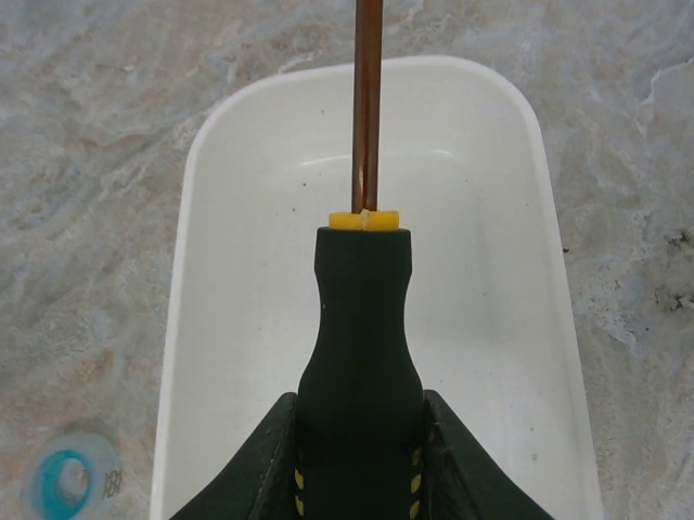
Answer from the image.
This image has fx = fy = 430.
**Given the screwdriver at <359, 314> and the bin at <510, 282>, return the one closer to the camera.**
screwdriver

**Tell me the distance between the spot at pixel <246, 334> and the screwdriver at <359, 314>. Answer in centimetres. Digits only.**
16.9

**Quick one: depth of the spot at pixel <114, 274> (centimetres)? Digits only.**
27.0

